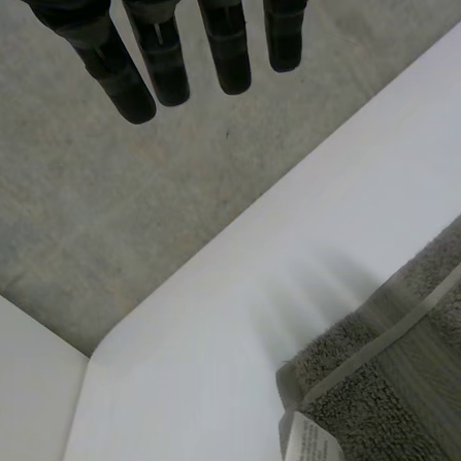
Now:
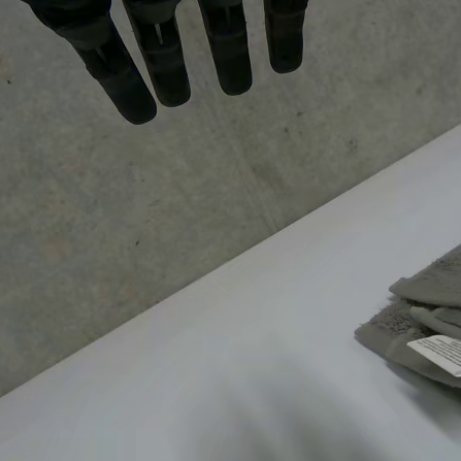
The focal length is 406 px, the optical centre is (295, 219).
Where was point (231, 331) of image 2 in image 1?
[370, 204]
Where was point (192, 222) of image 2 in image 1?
[280, 99]
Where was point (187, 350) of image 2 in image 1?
[323, 232]
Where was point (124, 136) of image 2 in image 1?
[185, 9]
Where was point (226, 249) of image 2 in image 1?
[322, 124]
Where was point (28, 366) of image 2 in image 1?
[153, 275]
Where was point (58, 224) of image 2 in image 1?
[142, 126]
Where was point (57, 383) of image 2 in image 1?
[188, 286]
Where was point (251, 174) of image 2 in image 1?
[335, 30]
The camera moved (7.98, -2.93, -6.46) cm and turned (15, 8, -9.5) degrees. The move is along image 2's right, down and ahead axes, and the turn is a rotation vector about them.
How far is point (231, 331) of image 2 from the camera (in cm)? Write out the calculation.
Same point in image 1: (370, 204)
Lens distortion: small
Without the rotation = (370, 204) rotated by (-15, -8, 9.5) degrees = (306, 319)
Shift in x = 306 − 231 = 75 px
Pixels from centre = 306 − 295 = 11 px
Depth = (focal length × move right − pixels from centre × move ahead) / shift = (406 × 7.98 − 11 × (-6.46)) / 75 = (3239.88 − (-71.06)) / 75 = 3310.94 / 75 = 44.1 cm
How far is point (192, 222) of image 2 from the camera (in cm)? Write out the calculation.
Same point in image 1: (280, 99)
Lens distortion: small
Without the rotation = (280, 99) rotated by (-15, -8, 9.5) degrees = (235, 202)
Shift in x = 235 − 192 = 43 px
Pixels from centre = 235 − 295 = -60 px
Depth = (focal length × move right − pixels from centre × move ahead) / shift = (406 × 7.98 − (-60) × (-6.46)) / 43 = (3239.88 − 387.6) / 43 = 2852.28 / 43 = 66.3 cm
